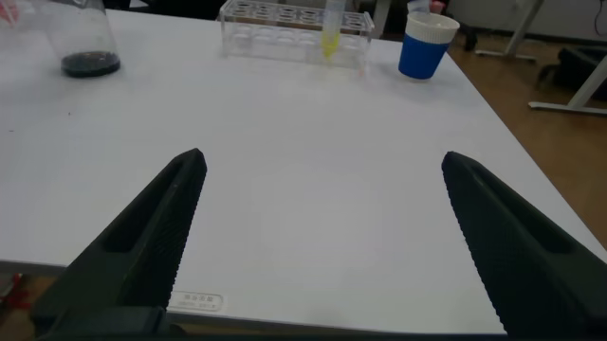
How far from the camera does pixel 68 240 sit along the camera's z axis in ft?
0.80

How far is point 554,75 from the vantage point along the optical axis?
240.4cm

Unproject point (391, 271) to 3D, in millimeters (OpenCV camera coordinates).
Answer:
(73, 80, 250)

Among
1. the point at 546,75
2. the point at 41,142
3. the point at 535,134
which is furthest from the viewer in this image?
the point at 546,75

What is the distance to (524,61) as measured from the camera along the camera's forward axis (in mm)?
2679

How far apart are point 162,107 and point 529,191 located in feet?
1.45

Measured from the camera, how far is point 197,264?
23.9cm

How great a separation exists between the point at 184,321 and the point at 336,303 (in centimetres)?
11.2

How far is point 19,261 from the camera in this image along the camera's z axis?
226 mm

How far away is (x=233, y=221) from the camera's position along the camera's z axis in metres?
0.27

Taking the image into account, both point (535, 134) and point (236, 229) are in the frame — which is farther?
point (535, 134)

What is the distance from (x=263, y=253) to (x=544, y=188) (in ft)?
1.05

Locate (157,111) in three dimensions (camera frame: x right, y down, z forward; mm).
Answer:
(-178, -78, 381)

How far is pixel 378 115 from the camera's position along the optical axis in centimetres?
42.1

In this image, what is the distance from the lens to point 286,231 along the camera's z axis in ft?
0.88

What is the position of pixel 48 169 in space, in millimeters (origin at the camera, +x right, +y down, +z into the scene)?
(-246, -4, 297)

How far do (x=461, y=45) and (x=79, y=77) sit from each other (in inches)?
124.36

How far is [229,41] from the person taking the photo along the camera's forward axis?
0.51 meters

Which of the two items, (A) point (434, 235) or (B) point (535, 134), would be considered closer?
(A) point (434, 235)

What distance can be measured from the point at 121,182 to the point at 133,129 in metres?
0.09

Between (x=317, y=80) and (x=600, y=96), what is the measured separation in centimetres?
282.1

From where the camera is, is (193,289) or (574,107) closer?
(193,289)

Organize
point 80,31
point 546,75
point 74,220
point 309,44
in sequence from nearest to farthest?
point 74,220 < point 80,31 < point 309,44 < point 546,75
